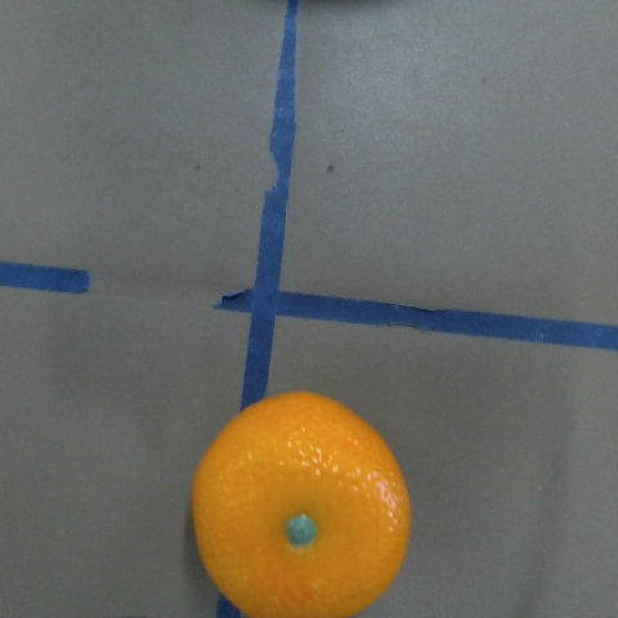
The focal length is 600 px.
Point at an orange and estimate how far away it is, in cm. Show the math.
Location: (301, 498)
Edge pixels: (193, 505), (410, 505)
Size in pixels = 410 - 193 = 217 px
True size ≈ 7.1 cm
Depth = focal length · true size / size in pixels = 600 · 7.1 / 217 = 19.6 cm
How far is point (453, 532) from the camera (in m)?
0.23
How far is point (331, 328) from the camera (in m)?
0.24
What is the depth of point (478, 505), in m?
0.23
